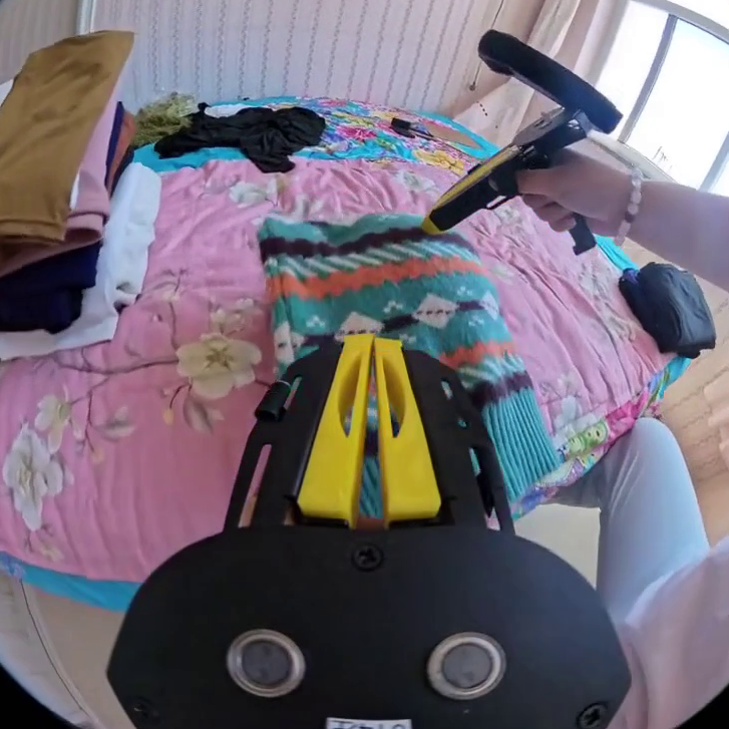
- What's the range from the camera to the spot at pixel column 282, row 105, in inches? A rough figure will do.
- 46in or so.
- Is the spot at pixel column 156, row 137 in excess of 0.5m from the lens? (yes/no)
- yes
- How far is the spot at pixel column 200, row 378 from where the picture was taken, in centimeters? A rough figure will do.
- It's roughly 33cm from the lens.
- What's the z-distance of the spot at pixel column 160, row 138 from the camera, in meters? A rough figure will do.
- I'd say 0.72m.
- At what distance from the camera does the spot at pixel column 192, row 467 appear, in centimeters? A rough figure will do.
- It's 28cm away.
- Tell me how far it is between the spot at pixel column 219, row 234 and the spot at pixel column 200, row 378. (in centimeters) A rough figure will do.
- My estimate is 32cm.
